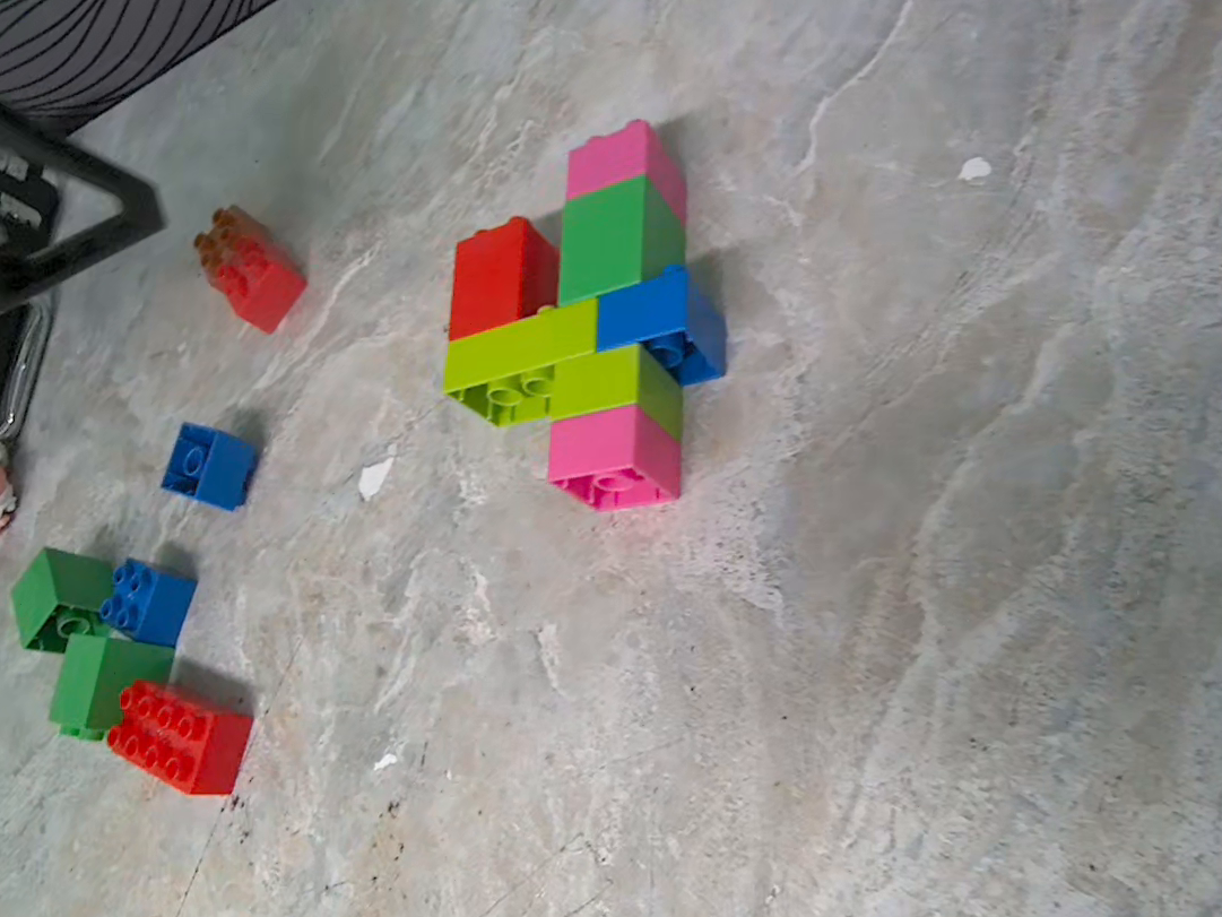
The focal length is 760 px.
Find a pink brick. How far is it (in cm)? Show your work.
Pixel: (626, 154)
Edge pixels: (572, 152), (681, 177)
Size in pixels = sqrt((681 - 572)^2 + (177 - 152)^2) = 112 px
True size: about 4.0 cm
Depth = focal length * true size / size in pixels = 760 * 4.0 / 112 = 27.1 cm
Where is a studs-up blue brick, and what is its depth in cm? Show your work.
Pixel: (657, 314)
Edge pixels: (640, 284), (682, 385)
Size in pixels = sqrt((682 - 640)^2 + (385 - 284)^2) = 109 px
True size: about 3.5 cm
Depth = focal length * true size / size in pixels = 760 * 3.5 / 109 = 24.4 cm
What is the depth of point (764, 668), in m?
0.229
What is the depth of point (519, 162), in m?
0.334
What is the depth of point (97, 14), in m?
0.537
